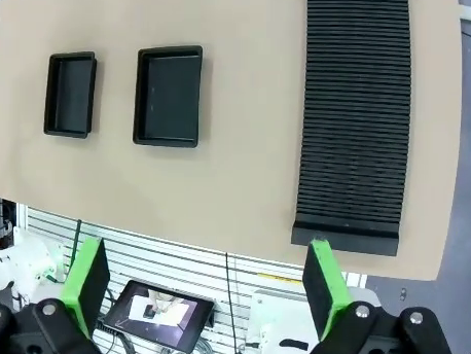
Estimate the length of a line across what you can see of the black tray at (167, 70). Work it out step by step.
Actual size ~ 12.6 cm
Edges: (136, 94), (198, 97)
Size in the image = sqrt((198 - 136)**2 + (97 - 94)**2) = 62 px
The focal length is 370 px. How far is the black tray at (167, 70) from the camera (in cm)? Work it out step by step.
Distance = focal length * actual size / size in the image = 370 * 12.6 / 62 = 75.2 cm
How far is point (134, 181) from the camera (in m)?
0.758
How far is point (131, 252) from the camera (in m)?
0.929
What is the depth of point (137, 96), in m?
0.715
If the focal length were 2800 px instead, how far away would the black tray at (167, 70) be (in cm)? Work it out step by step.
Distance = focal length * actual size / size in the image = 2800 * 12.6 / 62 = 569.0 cm
